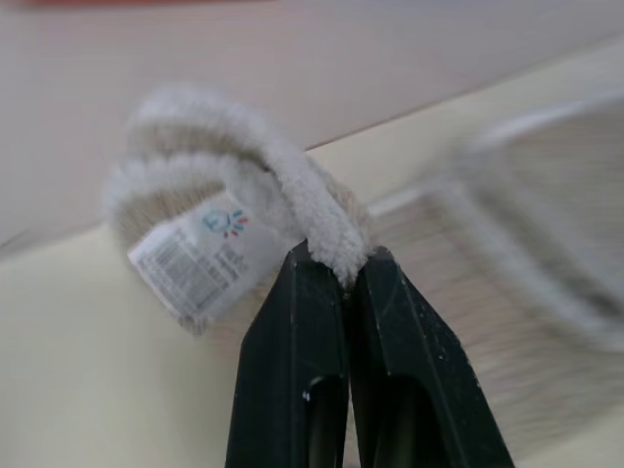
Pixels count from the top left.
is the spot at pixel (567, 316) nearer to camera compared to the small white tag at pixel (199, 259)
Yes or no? No
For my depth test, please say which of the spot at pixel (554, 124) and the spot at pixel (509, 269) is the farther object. The spot at pixel (554, 124)
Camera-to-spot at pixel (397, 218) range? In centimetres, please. 21.1 cm
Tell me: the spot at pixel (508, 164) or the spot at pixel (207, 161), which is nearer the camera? The spot at pixel (207, 161)
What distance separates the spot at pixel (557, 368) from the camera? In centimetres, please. 16.5 cm
